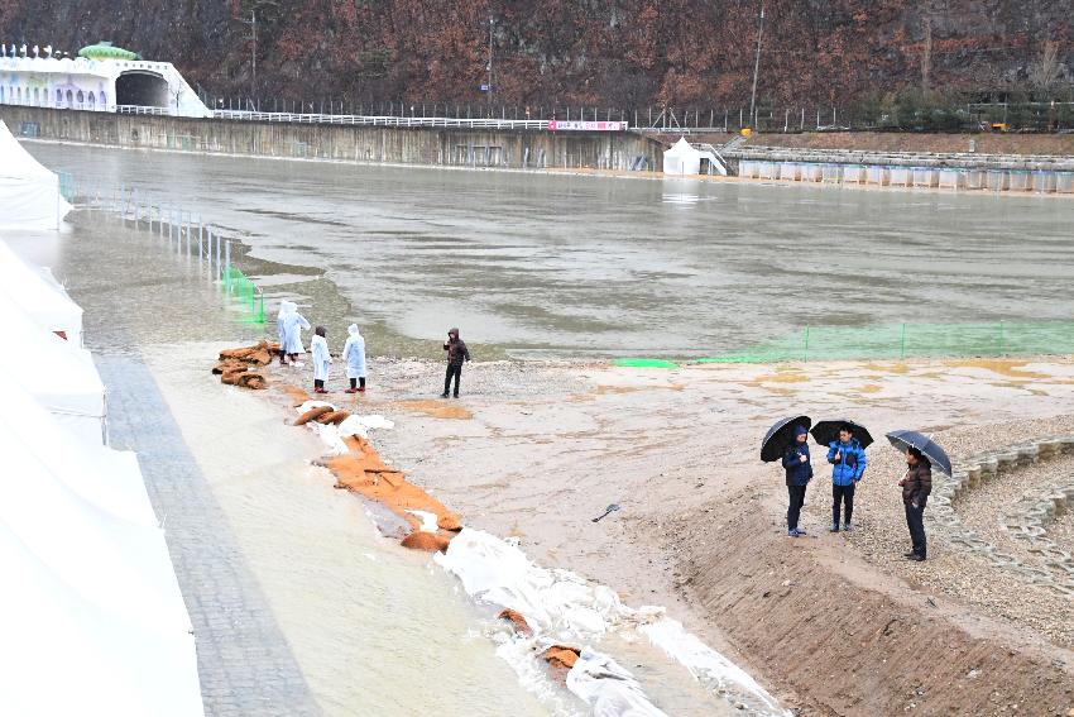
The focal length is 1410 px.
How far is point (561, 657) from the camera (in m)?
13.227
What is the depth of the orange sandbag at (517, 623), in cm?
1425.8
